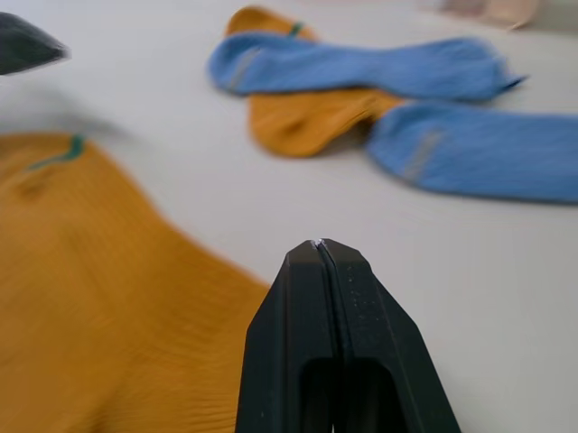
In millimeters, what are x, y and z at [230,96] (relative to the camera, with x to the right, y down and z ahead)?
(-41, -84, 249)

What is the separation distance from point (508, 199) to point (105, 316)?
0.180 metres

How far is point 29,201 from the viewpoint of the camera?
167mm

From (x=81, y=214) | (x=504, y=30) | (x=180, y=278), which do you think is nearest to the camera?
(x=180, y=278)

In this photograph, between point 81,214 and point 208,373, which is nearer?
point 208,373

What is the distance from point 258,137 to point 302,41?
128mm

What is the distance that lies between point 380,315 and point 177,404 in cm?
7.3

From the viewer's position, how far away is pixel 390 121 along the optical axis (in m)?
0.200

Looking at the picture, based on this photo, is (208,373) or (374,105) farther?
(374,105)

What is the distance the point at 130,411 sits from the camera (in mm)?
102

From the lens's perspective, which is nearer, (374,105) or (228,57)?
(374,105)

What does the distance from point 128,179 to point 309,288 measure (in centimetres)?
13.9

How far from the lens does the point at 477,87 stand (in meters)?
0.229

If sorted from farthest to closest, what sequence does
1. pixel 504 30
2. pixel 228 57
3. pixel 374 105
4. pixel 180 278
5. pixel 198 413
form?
pixel 504 30 > pixel 228 57 > pixel 374 105 > pixel 180 278 > pixel 198 413

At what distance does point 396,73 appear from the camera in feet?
0.819

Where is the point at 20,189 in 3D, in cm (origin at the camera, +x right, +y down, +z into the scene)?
(-13.3, -1.3, 17.3)

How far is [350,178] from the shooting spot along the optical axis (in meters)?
0.182

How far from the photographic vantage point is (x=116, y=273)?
0.134 meters

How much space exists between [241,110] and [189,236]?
0.371 ft

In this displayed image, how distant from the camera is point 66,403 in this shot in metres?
0.103

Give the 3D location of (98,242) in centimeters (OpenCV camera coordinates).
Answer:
(-7.8, 1.1, 14.4)

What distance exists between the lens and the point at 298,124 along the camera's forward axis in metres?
0.208
